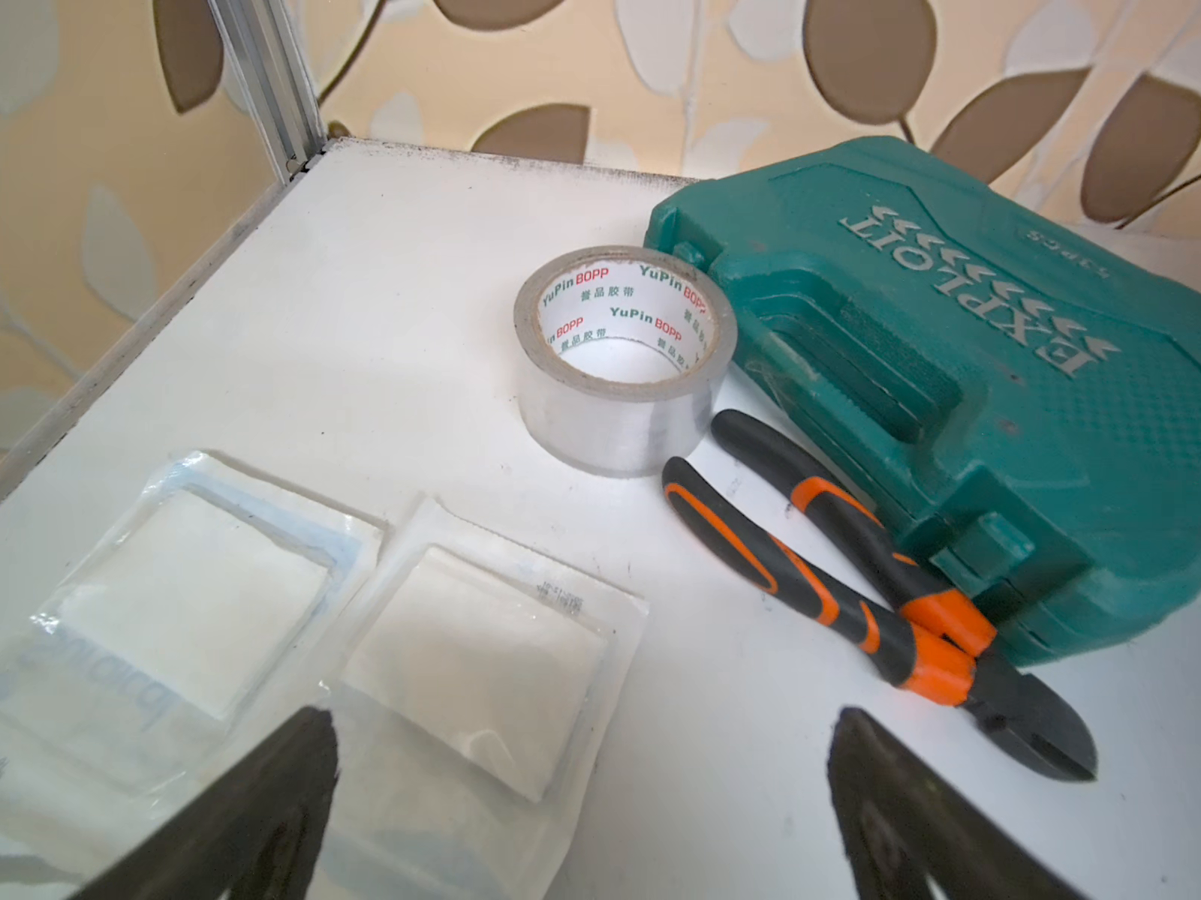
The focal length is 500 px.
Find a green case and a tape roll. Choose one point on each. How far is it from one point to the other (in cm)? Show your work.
Green case: pixel (1063, 420), depth ≈ 17.7 cm
Tape roll: pixel (622, 316), depth ≈ 26.0 cm
Difference in the image plane ≈ 15.9 cm
Depth difference = 26.0 - 17.7 = 8.3 cm
Straight-line distance = √(difference in the image plane² + depth difference²) = √(15.9² + 8.3²) = 17.9 cm
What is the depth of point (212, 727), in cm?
15.5
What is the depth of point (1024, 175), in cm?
39.0
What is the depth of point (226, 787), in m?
0.072
